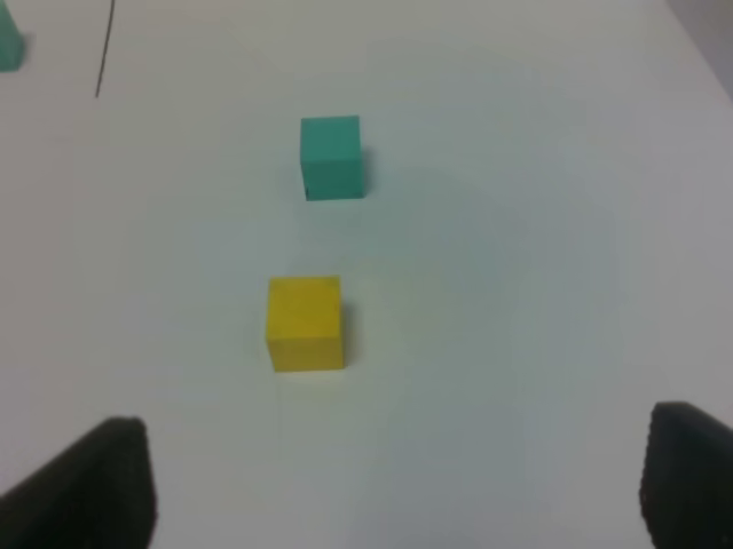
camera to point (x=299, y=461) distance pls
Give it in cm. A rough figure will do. Around 36 centimeters.
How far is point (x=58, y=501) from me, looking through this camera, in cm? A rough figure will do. Estimated at 9 centimeters.
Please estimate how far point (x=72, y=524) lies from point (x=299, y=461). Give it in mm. They're about 274 millimeters apart.
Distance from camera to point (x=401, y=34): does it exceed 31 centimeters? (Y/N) Y
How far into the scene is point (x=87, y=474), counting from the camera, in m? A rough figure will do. I'd estimate 0.10 meters.
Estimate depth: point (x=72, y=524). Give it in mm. Maybe 92 millimeters.
